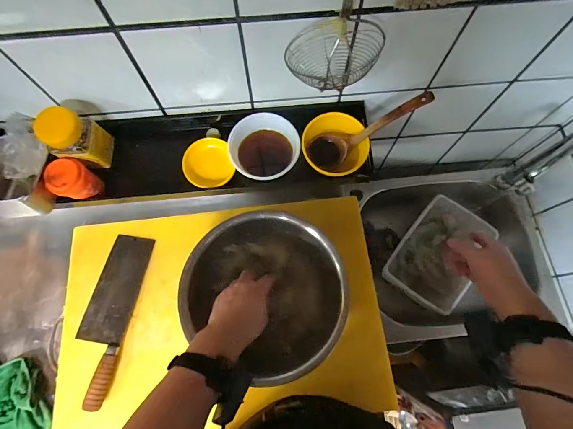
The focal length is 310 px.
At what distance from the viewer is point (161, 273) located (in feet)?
1.975

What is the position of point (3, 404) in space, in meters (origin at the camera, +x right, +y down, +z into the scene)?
(-0.485, 0.326, 0.537)

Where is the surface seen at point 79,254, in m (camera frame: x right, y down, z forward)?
(-0.403, 0.078, 0.609)

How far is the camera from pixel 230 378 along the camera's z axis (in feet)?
1.308

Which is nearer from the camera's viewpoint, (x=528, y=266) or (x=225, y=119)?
(x=225, y=119)

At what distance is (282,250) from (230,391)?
25.4 cm

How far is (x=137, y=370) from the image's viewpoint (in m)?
0.547

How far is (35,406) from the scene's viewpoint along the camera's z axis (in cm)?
53.8

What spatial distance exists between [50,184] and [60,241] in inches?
10.56

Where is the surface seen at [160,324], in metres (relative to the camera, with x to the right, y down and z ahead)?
(-0.231, 0.201, 0.572)

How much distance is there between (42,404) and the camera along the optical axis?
21.39 inches

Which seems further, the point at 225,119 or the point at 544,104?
the point at 544,104

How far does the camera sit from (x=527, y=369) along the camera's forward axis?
0.397 m

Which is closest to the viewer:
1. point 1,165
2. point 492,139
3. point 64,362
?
point 1,165

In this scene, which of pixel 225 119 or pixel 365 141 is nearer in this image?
pixel 365 141

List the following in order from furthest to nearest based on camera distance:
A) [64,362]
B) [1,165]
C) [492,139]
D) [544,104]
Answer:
[492,139], [544,104], [64,362], [1,165]

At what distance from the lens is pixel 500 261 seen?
1.497 ft

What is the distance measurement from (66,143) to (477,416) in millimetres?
799

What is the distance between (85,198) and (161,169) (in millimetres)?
150

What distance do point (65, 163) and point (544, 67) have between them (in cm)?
87.6

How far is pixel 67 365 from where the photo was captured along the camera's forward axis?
1.789 ft

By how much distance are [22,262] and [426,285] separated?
2.897 ft

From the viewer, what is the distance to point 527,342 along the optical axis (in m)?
0.405
